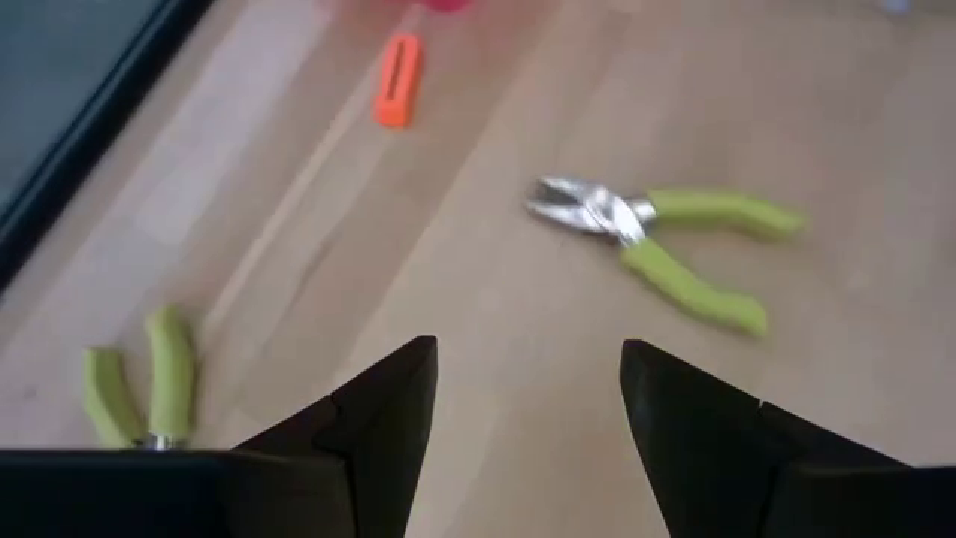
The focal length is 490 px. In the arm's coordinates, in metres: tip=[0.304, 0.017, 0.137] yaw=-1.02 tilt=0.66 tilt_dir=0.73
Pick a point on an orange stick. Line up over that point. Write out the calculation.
Orange stick: at (404, 54)
Going straight down, the gripper lands at: (542, 394)
Error right in the picture ~ -0.078 m
Error up in the picture ~ 0.206 m
Picture right, in the arm's axes = (cos(yaw), sin(yaw)) = (cos(-1.02), sin(-1.02)) = (0.523, -0.852)
Picture up, in the arm's axes = (-sin(yaw), cos(yaw)) = (0.852, 0.523)
Move = error right * picture right + error up * picture up = -0.078 * (0.523, -0.852) + 0.206 * (0.852, 0.523) = (0.135, 0.174) m
Goal = tip + move = (0.304, 0.017) + (0.135, 0.174) = (0.439, 0.191) m
Distance to move = sqrt(0.135**2 + 0.174**2) = 0.220 m
Lined up before the move (within 0.02 m)? 0.220 >= 0.02, so no
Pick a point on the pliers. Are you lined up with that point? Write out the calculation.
Pliers: at (575, 202)
Going straight down, the gripper lands at: (542, 394)
Error right in the picture ~ 0.022 m
Error up in the picture ~ 0.098 m
Picture right, in the arm's axes = (cos(yaw), sin(yaw)) = (cos(-1.02), sin(-1.02)) = (0.523, -0.852)
Picture up, in the arm's axes = (-sin(yaw), cos(yaw)) = (0.852, 0.523)
Move = error right * picture right + error up * picture up = 0.022 * (0.523, -0.852) + 0.098 * (0.852, 0.523) = (0.095, 0.033) m
Goal = tip + move = (0.304, 0.017) + (0.095, 0.033) = (0.399, 0.050) m
Distance to move = sqrt(0.095**2 + 0.033**2) = 0.101 m
Lined up (within 0.02 m)? 0.101 >= 0.02, so no
